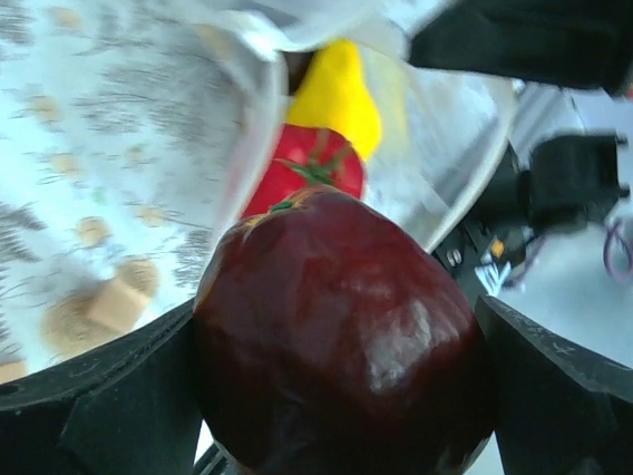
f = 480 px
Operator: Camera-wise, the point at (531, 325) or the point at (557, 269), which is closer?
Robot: the point at (531, 325)
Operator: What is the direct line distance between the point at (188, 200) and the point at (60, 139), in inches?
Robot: 3.3 inches
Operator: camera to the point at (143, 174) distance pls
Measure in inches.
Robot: 12.7 inches
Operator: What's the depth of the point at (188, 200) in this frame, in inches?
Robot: 13.3 inches
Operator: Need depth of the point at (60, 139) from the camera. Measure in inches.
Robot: 11.8 inches
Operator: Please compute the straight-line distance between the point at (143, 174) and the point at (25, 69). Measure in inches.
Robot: 3.4 inches
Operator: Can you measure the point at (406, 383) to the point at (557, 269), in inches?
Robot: 22.9 inches
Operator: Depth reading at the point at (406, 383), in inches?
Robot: 3.8 inches
